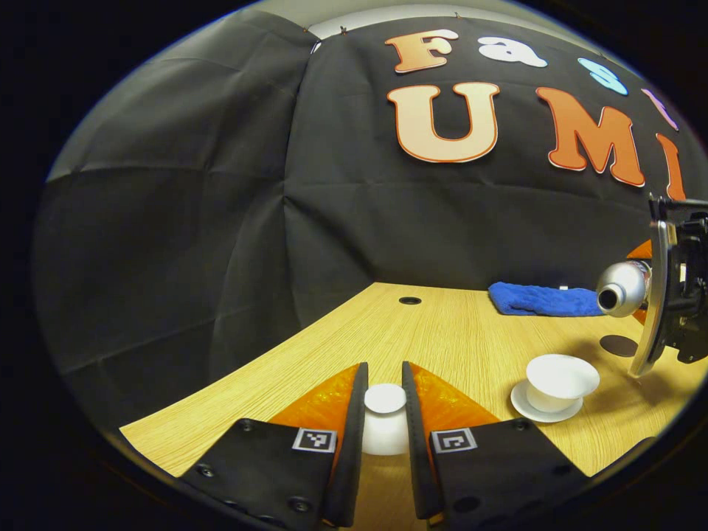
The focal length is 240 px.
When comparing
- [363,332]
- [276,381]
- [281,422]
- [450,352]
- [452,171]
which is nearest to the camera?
[281,422]

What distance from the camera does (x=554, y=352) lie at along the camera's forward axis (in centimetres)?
24.8

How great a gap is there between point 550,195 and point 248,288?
84.1cm

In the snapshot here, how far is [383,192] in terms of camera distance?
626 mm

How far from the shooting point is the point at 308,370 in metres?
0.280

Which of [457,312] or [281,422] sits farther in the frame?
[457,312]

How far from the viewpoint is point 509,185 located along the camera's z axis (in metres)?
0.478

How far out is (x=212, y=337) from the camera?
0.465m

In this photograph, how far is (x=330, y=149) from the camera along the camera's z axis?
0.623 metres

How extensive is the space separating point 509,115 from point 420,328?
0.659m

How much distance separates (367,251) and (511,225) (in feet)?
1.362

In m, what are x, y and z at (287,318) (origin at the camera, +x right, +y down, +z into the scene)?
(-0.223, 0.195, 0.740)

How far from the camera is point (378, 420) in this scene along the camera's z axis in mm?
84

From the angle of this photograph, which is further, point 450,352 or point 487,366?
point 450,352

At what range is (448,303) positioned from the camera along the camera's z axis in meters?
0.537

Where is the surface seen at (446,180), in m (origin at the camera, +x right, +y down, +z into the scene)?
(0.239, -0.260, 0.554)

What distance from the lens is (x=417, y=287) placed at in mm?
677

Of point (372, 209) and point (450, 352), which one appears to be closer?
point (450, 352)

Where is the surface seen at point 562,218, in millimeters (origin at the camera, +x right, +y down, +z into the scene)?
(539, -148, 426)

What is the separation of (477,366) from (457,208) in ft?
1.512

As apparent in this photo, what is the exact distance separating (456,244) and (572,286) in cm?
39.7

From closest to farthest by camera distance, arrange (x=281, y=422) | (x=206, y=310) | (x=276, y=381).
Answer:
1. (x=281, y=422)
2. (x=276, y=381)
3. (x=206, y=310)

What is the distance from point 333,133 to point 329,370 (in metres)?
0.686
